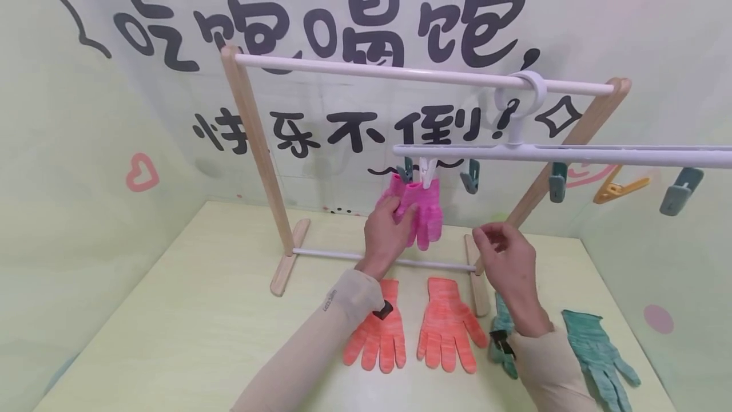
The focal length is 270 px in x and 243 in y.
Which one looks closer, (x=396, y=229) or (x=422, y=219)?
(x=396, y=229)

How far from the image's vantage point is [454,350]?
0.496 metres

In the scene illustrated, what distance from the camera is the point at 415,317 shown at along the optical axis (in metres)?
0.535

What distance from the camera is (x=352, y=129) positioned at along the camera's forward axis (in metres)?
0.526

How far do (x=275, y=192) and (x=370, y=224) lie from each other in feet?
0.584

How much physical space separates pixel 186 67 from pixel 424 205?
1.547 ft

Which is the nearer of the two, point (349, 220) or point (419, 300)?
point (419, 300)

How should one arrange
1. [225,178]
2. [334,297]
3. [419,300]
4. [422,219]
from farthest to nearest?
[225,178], [419,300], [422,219], [334,297]

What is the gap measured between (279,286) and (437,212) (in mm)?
364

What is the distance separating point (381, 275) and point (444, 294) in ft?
0.761

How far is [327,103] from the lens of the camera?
0.485 m

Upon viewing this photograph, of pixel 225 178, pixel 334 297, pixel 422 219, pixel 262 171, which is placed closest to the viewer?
pixel 334 297

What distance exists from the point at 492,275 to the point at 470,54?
357mm

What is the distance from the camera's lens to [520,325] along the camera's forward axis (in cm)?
35.7

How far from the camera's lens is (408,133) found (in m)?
0.525

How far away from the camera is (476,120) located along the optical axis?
0.498 metres

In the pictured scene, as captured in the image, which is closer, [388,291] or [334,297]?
[334,297]

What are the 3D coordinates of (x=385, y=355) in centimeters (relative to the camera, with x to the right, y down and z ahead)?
(1.6, 29.6, 48.3)

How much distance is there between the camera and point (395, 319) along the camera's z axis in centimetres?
53.1

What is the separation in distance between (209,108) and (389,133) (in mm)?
341

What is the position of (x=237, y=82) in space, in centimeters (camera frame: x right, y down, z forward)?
(-16.2, -15.7, 32.0)

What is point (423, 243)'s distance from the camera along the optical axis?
0.534 m

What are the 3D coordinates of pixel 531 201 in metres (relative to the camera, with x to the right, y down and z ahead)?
(0.248, -0.005, 0.435)
